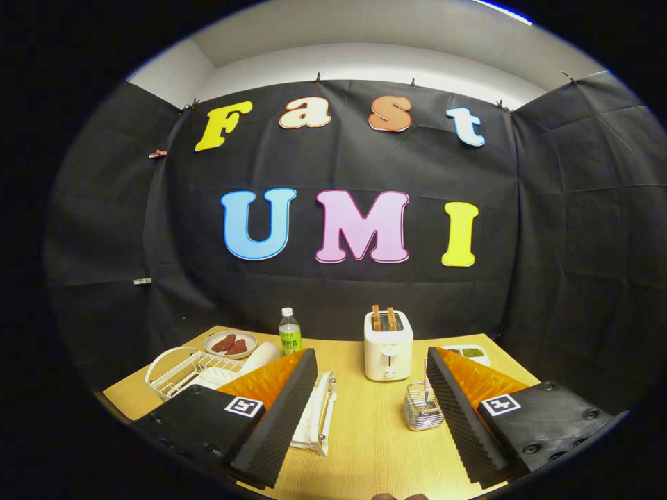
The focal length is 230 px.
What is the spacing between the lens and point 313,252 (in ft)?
2.82

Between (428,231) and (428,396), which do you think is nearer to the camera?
(428,396)

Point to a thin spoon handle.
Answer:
(426, 382)

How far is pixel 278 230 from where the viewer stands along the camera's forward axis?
86.6cm

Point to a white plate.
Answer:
(259,357)

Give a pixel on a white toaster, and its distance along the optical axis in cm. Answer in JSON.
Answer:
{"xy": [388, 347], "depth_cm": 47.7}

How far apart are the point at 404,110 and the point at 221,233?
3.314 ft

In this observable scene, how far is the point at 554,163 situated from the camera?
52.5 cm

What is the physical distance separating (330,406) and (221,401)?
0.46 m

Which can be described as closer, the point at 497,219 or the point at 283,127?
the point at 497,219

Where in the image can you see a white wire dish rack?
(186, 371)

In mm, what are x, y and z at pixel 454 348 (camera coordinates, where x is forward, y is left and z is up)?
(588, -374, -367)

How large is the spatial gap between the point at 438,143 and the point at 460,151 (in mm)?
108

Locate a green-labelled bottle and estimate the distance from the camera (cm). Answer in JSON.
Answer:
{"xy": [289, 332], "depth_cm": 58.1}

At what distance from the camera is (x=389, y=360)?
47.2 cm

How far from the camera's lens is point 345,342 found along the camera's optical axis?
0.75 meters

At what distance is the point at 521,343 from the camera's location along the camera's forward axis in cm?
67.5

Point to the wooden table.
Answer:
(370, 430)

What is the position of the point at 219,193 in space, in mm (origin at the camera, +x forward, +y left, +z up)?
(886, 513, 283)

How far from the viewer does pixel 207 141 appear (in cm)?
89.5

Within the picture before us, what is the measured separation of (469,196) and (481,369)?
0.93m

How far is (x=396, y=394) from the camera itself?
1.424ft

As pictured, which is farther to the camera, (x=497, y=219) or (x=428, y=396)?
(x=497, y=219)
